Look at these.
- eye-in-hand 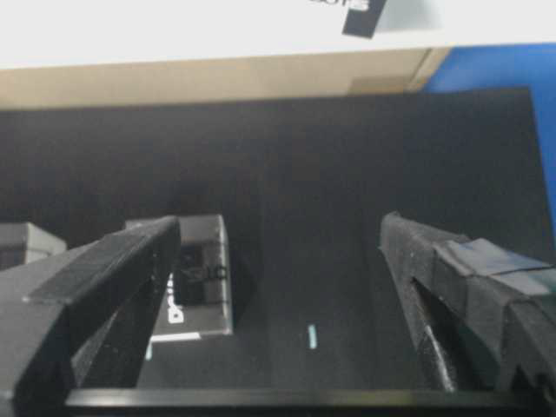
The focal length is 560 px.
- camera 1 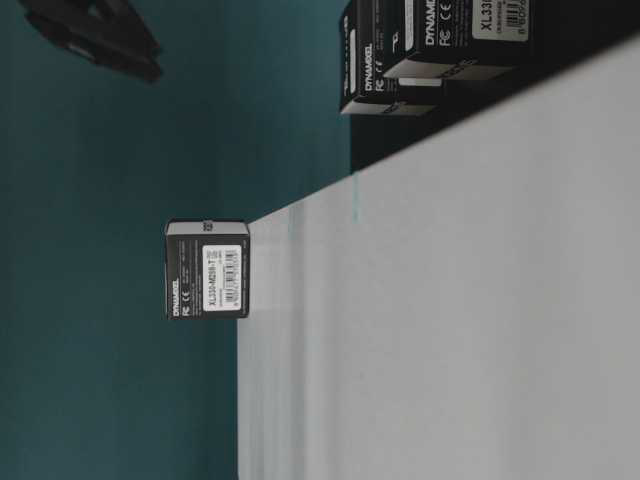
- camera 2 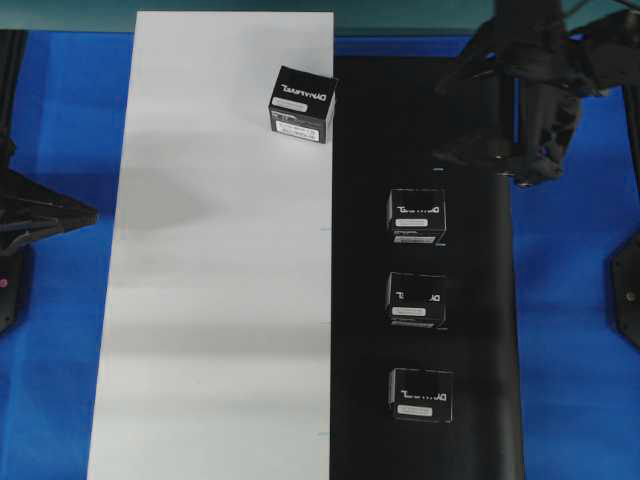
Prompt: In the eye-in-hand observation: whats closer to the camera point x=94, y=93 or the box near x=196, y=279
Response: the box near x=196, y=279

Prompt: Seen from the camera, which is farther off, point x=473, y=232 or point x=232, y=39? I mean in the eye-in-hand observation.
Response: point x=473, y=232

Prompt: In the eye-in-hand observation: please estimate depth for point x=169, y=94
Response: approx. 35.2 centimetres

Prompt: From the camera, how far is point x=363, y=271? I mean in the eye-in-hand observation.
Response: approx. 34.0 centimetres

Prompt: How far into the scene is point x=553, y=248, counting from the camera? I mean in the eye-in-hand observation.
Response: approx. 34.6 centimetres

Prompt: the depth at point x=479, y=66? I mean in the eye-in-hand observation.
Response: approx. 40.3 centimetres

